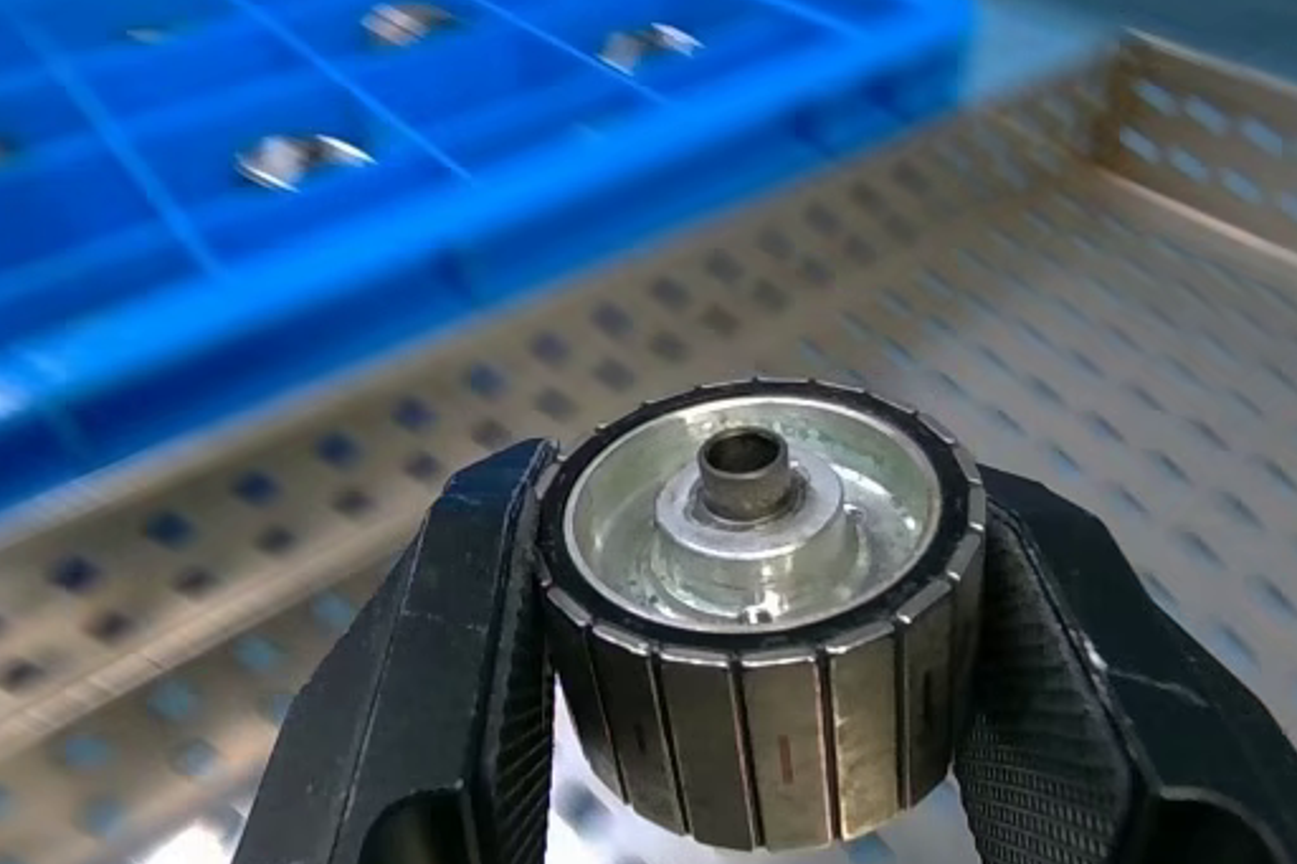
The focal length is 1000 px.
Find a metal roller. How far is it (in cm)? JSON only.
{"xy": [761, 566], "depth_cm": 7.2}
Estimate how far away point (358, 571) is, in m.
0.178
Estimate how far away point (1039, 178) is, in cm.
27.7
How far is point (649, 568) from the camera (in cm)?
7.9
